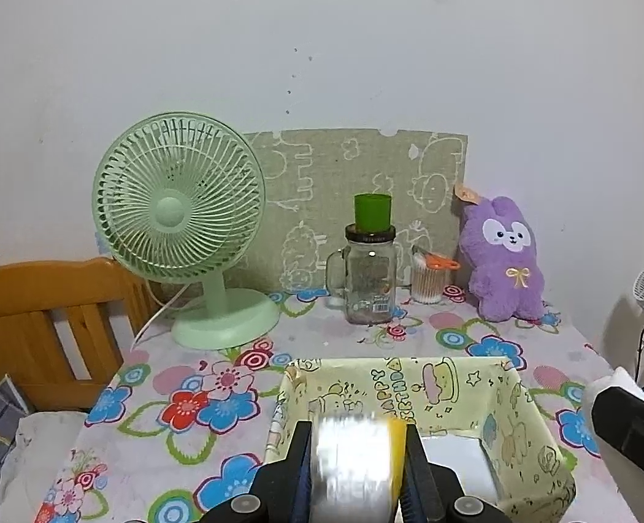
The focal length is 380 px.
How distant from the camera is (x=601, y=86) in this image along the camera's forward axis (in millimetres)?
549

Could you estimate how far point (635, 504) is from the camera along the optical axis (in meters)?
0.066

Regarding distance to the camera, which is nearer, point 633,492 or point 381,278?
point 633,492

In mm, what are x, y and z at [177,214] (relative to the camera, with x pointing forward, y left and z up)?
(399, 160, 57)

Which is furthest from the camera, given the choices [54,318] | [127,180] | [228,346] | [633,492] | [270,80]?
[54,318]

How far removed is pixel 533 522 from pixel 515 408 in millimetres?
103

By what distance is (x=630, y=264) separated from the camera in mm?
679

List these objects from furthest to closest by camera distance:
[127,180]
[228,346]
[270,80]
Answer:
[270,80] > [228,346] > [127,180]

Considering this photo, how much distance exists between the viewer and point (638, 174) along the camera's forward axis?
60.7cm

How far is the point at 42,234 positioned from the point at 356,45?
2.243 ft

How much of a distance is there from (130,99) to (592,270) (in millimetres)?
978

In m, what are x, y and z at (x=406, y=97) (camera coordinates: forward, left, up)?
(0.581, -0.134, 0.281)

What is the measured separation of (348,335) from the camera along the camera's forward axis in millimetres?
529

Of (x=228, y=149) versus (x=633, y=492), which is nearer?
(x=633, y=492)

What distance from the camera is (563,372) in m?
0.409

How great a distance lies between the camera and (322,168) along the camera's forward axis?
622 millimetres

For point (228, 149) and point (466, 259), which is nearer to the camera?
point (228, 149)

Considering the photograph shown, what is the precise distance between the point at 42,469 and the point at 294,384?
0.451 m

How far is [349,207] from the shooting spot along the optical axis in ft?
2.116

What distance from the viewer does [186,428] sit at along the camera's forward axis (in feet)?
1.184

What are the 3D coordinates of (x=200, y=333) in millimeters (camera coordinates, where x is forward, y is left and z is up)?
(521, 178, -98)

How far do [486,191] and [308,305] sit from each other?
377 millimetres

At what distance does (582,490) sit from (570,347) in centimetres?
27.3
